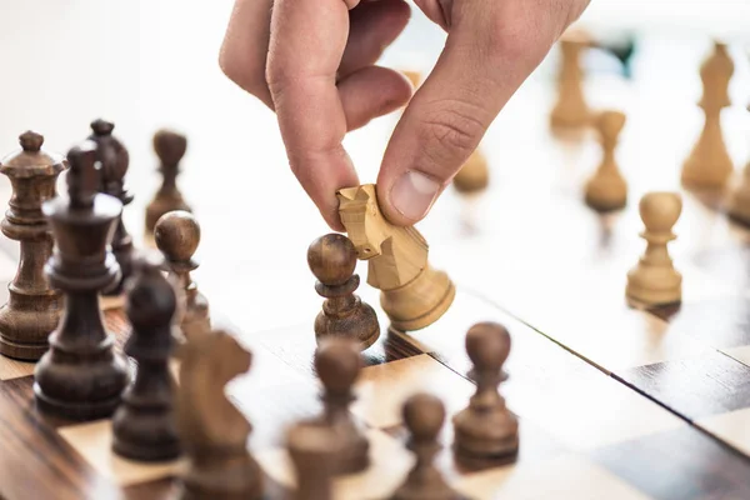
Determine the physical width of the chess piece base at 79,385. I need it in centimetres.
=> Best guess: 2.6 centimetres.
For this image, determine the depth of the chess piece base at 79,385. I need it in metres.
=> The camera is 0.484 metres from the chess piece base at 79,385.
